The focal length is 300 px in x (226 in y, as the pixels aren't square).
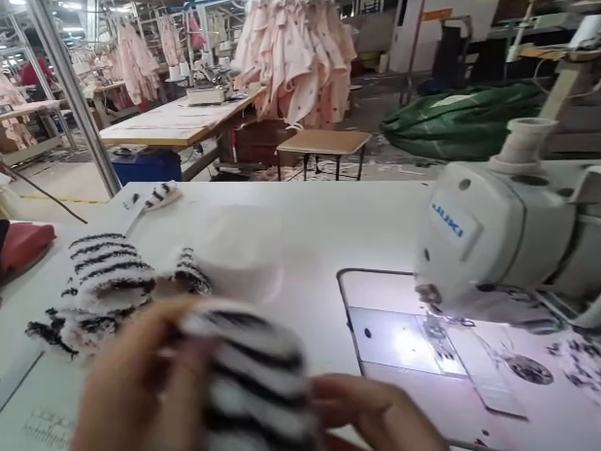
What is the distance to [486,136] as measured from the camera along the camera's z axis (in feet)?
8.299

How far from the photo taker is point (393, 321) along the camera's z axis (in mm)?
385

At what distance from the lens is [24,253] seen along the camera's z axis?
385 mm

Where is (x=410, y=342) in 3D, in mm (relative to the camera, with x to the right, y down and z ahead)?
(82, 129, 367)

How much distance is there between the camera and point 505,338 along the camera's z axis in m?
0.385

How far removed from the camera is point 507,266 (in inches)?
9.00

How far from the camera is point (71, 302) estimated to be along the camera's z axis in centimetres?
22.9

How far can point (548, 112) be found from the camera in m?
2.124

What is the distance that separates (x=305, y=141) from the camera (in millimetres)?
1649

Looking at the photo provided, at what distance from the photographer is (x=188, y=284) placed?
11.66 inches
